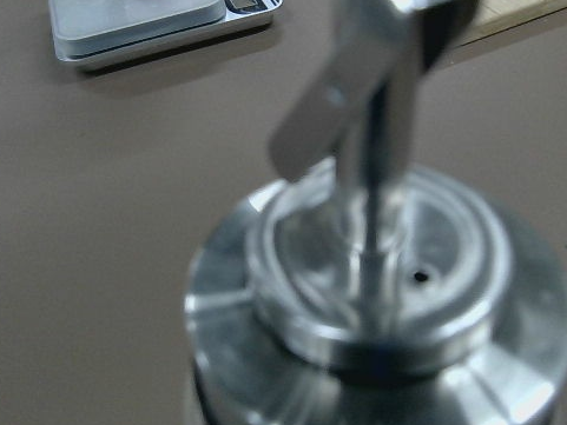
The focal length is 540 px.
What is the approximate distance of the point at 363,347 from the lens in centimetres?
10.2

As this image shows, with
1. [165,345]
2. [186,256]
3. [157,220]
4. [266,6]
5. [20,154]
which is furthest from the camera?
[266,6]

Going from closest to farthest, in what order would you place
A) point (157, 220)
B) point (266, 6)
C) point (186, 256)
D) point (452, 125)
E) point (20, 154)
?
1. point (186, 256)
2. point (157, 220)
3. point (452, 125)
4. point (20, 154)
5. point (266, 6)

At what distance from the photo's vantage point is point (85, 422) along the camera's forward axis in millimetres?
268

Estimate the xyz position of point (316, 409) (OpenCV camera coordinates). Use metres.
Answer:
(0.006, 0.038, 0.105)

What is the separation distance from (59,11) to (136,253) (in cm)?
27.3

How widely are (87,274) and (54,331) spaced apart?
39 mm

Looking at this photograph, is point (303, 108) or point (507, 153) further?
point (507, 153)

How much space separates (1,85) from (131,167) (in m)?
0.184

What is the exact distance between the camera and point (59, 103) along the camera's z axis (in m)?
0.458

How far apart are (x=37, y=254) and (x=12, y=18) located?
34.6 centimetres

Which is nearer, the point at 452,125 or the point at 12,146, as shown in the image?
the point at 452,125

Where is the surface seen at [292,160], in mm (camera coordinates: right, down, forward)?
(2, -10, 106)

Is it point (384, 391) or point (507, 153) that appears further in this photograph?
point (507, 153)

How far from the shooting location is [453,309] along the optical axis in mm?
106

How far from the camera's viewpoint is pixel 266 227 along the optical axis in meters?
0.120

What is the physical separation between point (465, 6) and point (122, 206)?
32.2 centimetres

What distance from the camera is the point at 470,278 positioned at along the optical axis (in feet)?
0.362

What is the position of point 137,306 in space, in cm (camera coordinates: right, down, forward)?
(-8.2, 5.3, 31.1)

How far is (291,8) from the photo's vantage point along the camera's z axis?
0.528 meters

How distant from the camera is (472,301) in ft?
0.350

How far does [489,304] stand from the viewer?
10.7 centimetres

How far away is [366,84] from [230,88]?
1.236ft
